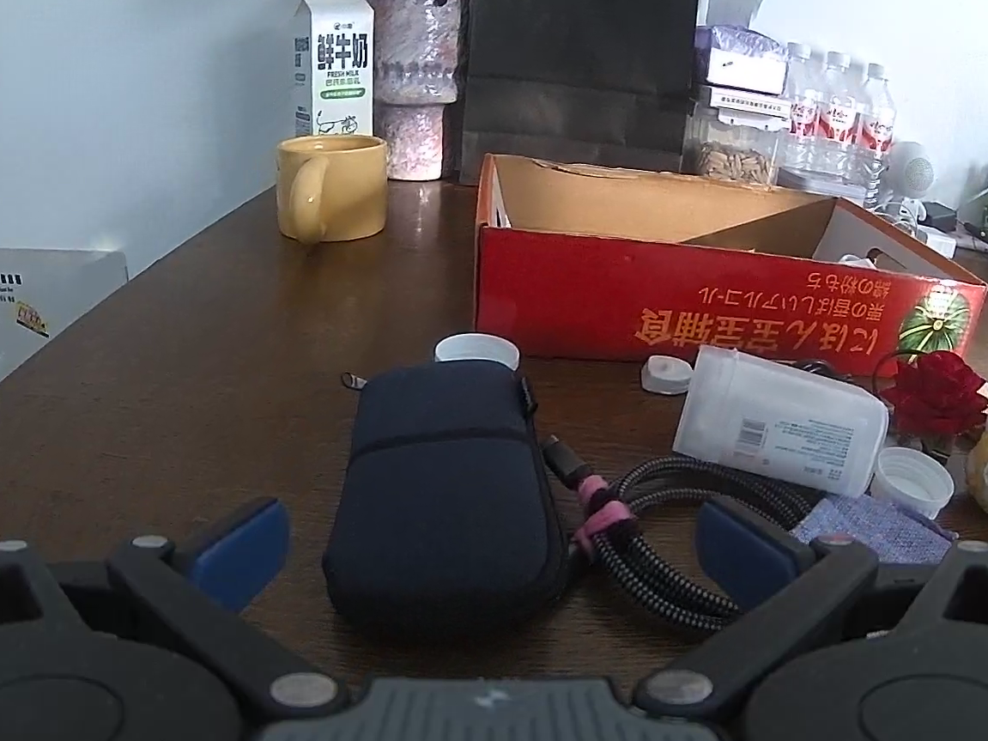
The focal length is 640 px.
In this image, the depth of the dark blue pouch at (445, 485) is roughly 20.1 centimetres.
The depth of the milk carton at (334, 60) is 62.0 centimetres.
Measured across, the dark blue pouch at (445, 485) comes to 7.2 centimetres.
Straight-line distance, the brown table at (154, 391) to the black paper bag at (582, 39): 58.1 centimetres.
Measured from the camera, the yellow mug at (330, 189) is 48.6 centimetres away.
